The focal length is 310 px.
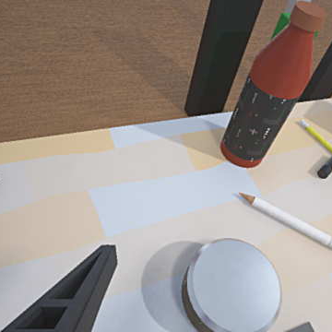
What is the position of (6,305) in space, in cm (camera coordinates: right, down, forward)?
(-12.4, 11.0, 25.7)

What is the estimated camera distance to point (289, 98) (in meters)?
0.299

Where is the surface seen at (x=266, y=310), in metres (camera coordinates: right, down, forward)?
(0.083, 0.118, 0.242)

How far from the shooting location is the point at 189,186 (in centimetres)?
35.4

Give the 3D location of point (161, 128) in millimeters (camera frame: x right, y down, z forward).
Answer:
(-5, -49, 408)

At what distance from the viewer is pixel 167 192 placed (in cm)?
34.5

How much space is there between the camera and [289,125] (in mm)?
455

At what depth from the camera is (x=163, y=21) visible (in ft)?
8.313

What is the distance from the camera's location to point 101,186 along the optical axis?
1.112 ft

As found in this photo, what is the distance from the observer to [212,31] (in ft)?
4.655

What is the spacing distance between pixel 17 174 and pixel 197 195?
0.190m

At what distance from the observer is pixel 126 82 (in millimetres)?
1952

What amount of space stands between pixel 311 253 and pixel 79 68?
1.914 m

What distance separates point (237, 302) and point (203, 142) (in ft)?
0.701

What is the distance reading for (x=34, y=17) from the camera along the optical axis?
7.385 ft
